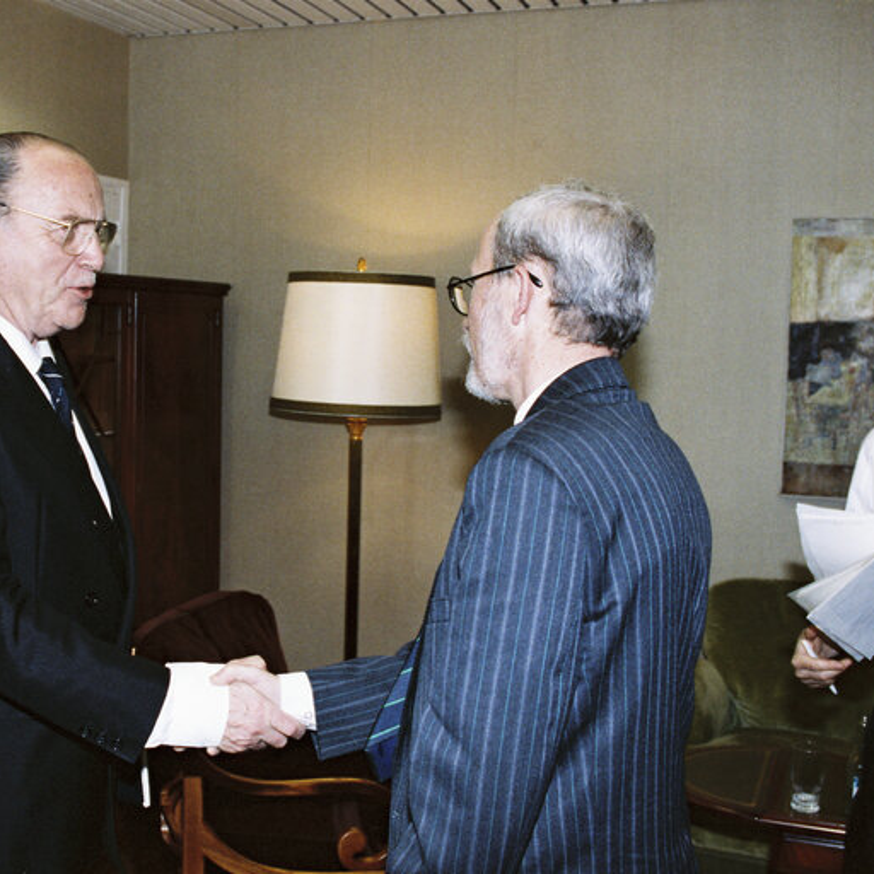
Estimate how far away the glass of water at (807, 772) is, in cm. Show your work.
Edge pixels: (808, 739), (805, 815)
Physical size ≈ 19.2 cm
Apparent size = √((808 - 805)² + (815 - 739)²) = 76 px
Focal length ≈ 1170 px
Distance from the camera = focal length × physical size / apparent size = 1170 × 19.2 / 76 = 295.6 cm
